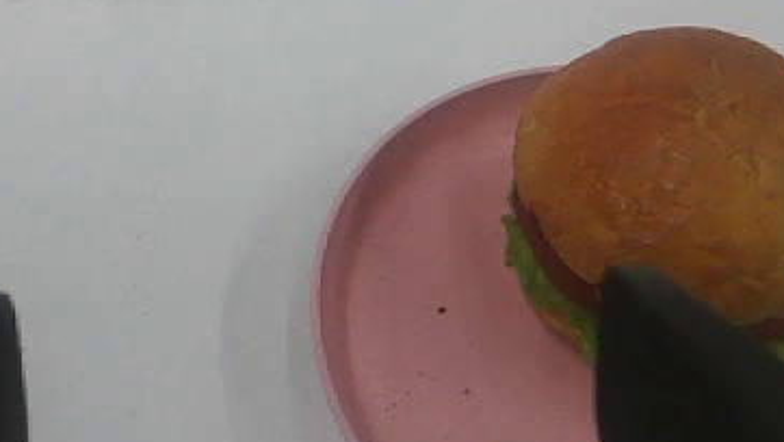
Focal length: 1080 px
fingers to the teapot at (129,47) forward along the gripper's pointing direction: no teapot visible
